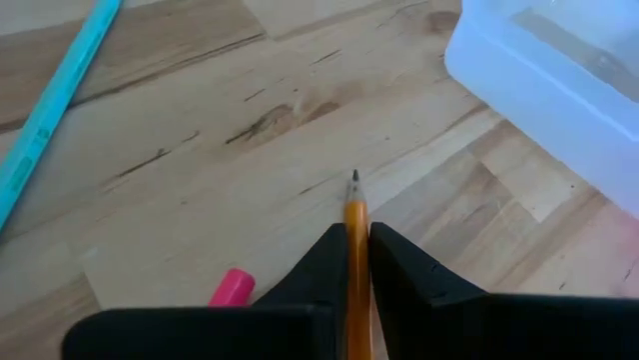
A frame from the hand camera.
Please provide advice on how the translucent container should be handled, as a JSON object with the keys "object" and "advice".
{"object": "translucent container", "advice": "Grip it gently by a wall or rim and keep it level, so that the plastic is not bent and any contents do not spill."}
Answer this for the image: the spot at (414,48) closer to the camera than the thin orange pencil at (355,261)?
no
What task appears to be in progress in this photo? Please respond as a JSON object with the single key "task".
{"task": "picking up or holding an orange pencil-like object with the black gripper"}
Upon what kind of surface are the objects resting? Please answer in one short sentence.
The objects are resting on a wood-patterned surface with visible grain and knots.
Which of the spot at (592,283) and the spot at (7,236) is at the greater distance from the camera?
the spot at (592,283)
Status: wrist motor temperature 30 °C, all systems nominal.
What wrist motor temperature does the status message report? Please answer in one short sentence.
The reported wrist motor temperature is 30 °C.
